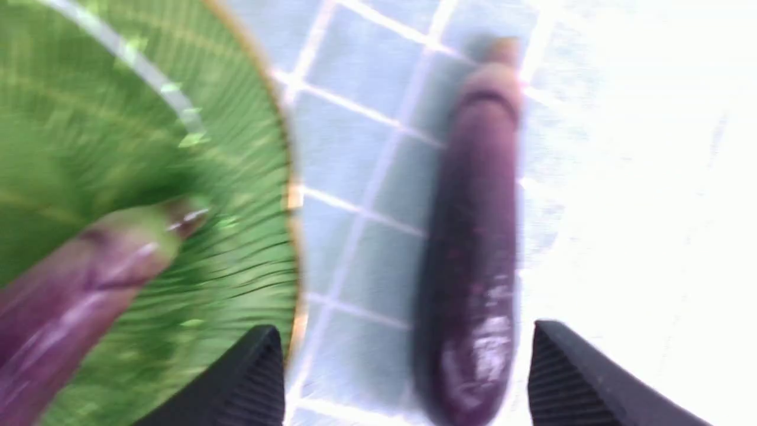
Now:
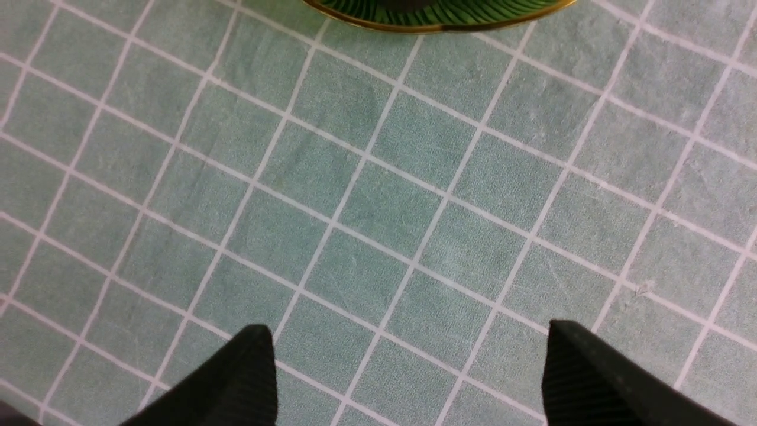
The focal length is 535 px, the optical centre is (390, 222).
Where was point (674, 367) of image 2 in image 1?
out of view
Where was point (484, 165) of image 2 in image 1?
out of view
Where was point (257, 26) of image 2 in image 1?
out of view
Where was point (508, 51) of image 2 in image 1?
out of view
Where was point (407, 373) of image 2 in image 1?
out of view
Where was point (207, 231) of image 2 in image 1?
out of view
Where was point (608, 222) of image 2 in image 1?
out of view
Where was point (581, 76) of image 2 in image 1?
out of view
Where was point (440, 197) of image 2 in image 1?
out of view
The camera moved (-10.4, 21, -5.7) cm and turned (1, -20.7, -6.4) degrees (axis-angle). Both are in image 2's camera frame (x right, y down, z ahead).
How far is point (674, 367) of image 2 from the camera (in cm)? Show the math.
In image 1: out of view, so can't triangulate
Depth by eye ≈ 27.4 cm
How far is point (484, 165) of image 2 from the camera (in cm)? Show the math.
In image 1: out of view, so can't triangulate
Depth by eye ≈ 28.3 cm
